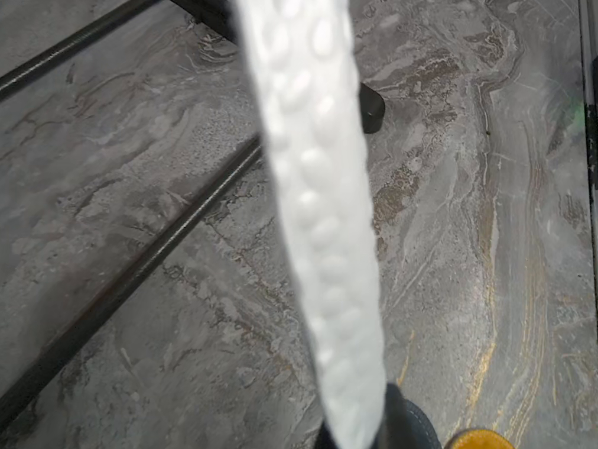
farther target (the point at <392, 174>, the point at <361, 354>): The point at <392, 174>
direct distance the point at <392, 174>–the point at <45, 235>: 0.264 m
lens-to-point at <45, 235> distance: 0.318 m
distance to the point at <176, 54> minus distance to the point at <247, 378>: 0.104 m
